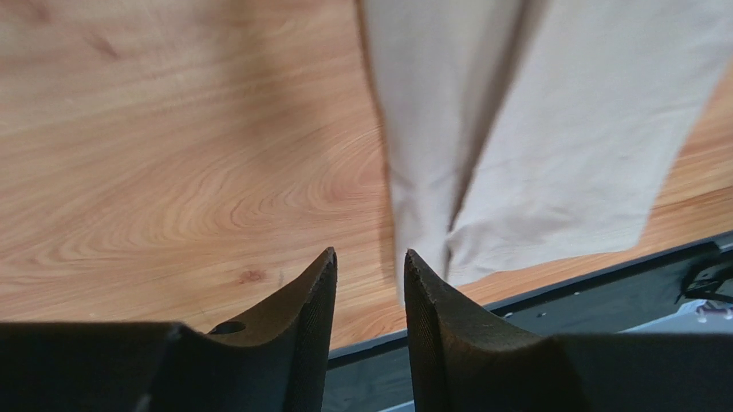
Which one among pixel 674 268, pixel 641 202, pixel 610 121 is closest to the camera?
pixel 610 121

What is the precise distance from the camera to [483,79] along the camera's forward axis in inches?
7.18

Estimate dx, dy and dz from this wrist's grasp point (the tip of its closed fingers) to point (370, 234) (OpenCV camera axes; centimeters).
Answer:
(0.0, -0.3, 8.6)

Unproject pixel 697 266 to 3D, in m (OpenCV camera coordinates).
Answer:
(0.334, 0.058, 0.378)

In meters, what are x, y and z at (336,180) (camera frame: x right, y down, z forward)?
(-0.019, -0.016, 0.201)

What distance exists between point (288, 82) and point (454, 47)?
7.6 centimetres

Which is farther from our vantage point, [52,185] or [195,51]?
[52,185]

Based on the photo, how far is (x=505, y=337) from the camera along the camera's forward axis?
0.222 ft

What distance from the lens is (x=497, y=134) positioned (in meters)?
0.21

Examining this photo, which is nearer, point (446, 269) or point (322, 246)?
point (322, 246)

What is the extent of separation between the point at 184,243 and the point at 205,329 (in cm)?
8.3

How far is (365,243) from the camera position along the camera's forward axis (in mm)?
238

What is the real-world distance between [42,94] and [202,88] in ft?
0.19

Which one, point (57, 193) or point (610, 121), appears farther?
point (610, 121)

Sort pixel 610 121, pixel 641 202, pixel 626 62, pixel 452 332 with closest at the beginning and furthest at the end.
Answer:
pixel 452 332, pixel 626 62, pixel 610 121, pixel 641 202

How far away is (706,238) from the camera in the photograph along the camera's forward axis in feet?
1.18

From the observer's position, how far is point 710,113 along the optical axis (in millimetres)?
240

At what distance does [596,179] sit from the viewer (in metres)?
0.25

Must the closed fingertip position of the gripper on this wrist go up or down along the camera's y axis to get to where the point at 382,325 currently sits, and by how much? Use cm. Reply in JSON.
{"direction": "down", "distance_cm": 7.7}

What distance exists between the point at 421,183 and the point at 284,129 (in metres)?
0.09

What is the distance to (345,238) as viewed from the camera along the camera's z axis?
0.759ft

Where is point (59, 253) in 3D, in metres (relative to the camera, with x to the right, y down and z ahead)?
(-0.159, 0.022, 0.187)

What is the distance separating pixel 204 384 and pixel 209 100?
0.14 m

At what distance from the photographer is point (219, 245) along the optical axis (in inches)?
8.26

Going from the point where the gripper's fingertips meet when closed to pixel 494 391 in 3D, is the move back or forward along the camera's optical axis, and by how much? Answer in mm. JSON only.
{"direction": "back", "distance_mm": 100}

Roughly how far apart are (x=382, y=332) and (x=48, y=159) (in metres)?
0.25

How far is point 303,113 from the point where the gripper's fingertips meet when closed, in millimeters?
74
